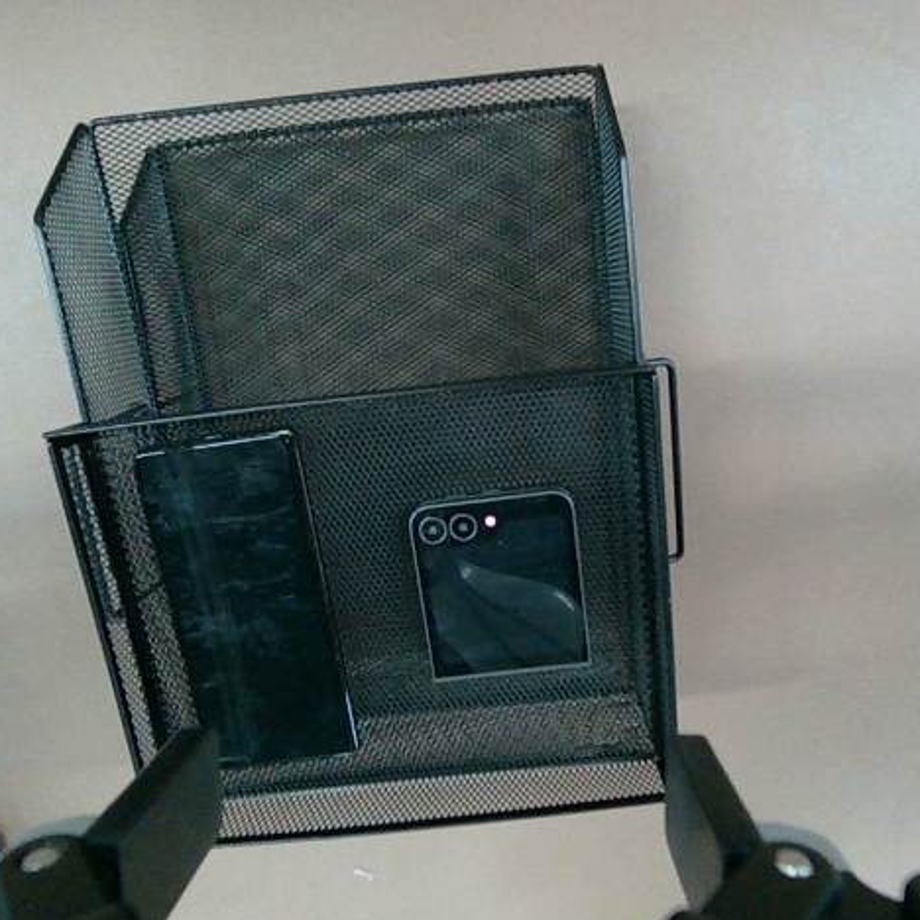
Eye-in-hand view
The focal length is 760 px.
<question>Give your best guess for how wide the black phone at (227, 500) is. Measure in m. Digits only.</question>
<answer>0.070</answer>
<question>For this image, determine the depth of the black phone at (227, 500). Measure in m. Digits only.</question>
<answer>0.327</answer>
